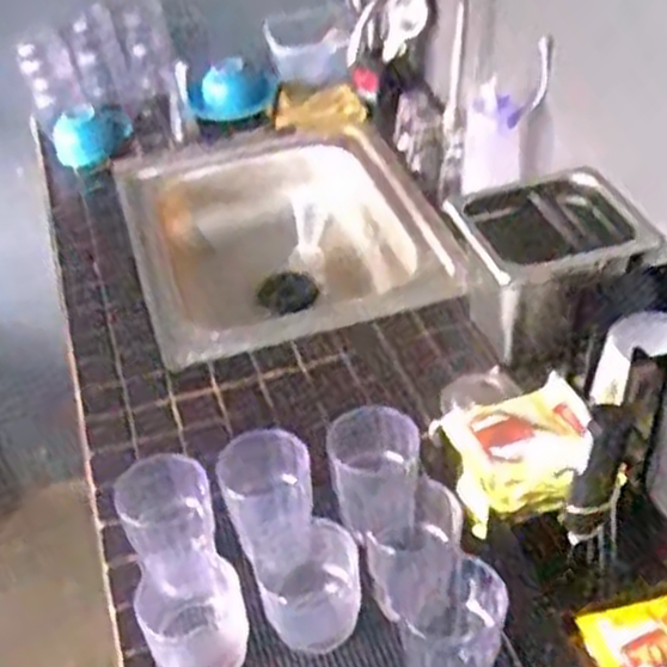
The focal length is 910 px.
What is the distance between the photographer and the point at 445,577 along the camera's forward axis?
2.439 feet

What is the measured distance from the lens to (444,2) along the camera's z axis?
1388 mm

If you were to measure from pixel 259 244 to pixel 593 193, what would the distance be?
25.58 inches

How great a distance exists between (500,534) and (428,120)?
30.55 inches

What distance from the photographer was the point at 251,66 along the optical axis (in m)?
1.619

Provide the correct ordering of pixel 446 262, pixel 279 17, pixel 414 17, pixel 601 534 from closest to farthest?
1. pixel 601 534
2. pixel 446 262
3. pixel 414 17
4. pixel 279 17

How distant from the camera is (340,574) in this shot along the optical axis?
30.49 inches

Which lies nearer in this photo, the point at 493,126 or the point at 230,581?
the point at 230,581

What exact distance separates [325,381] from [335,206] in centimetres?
53.0

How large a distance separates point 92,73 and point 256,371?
0.738m

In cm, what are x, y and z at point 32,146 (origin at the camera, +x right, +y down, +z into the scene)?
(-54.6, -33.7, 168.4)

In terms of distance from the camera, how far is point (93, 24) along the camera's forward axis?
1.453 metres

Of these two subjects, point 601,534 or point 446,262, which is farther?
point 446,262

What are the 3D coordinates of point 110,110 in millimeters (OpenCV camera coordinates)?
(-392, -389, 1639)

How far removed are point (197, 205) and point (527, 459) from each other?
0.879 meters

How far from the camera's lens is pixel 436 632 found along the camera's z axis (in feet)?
2.448

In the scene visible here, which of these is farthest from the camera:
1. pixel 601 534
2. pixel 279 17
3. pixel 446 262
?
pixel 279 17

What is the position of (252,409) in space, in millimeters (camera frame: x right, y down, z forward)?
(-95, 90, 1077)

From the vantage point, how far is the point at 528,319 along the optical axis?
38.68 inches

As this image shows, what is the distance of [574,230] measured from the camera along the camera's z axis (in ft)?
3.417

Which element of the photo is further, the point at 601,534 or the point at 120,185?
the point at 120,185

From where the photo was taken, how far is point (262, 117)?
1538mm

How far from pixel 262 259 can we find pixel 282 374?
0.488m
